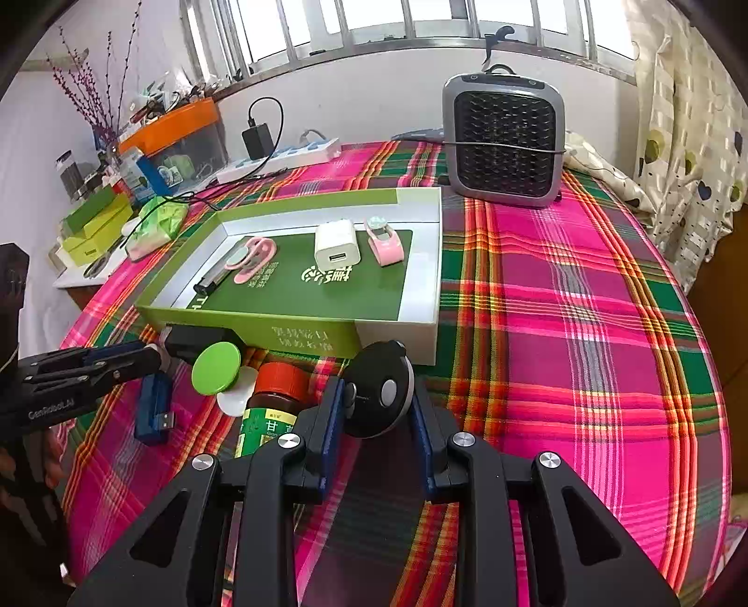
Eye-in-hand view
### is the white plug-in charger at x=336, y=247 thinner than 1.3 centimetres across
nope

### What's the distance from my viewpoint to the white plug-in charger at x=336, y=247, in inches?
Estimated at 8.0 inches.

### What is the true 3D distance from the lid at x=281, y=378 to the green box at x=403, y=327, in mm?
Estimated: 62 millimetres.

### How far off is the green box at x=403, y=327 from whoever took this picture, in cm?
Close to 13.0 centimetres.

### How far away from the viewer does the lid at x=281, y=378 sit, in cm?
Roughly 12.9 centimetres.

